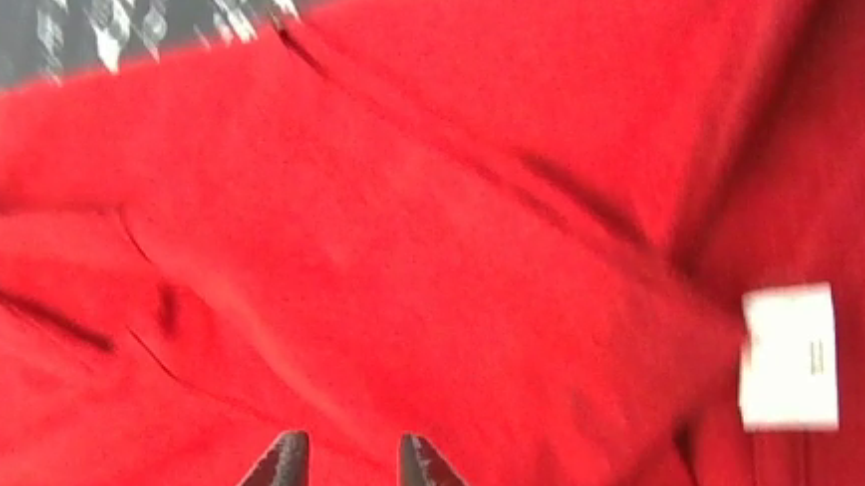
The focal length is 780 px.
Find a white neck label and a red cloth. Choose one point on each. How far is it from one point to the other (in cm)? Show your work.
White neck label: pixel (788, 391), depth ≈ 17.1 cm
Red cloth: pixel (469, 212), depth ≈ 22.2 cm
Difference across the image ≈ 8.0 cm
Depth difference = 22.2 - 17.1 = 5.1 cm
Distance = sqrt(difference across the image^2 + depth difference^2) = sqrt(8.0^2 + 5.1^2) = 9.5 cm
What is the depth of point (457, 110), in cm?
23.1
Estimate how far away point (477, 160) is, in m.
0.23
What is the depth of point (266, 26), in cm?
28.5
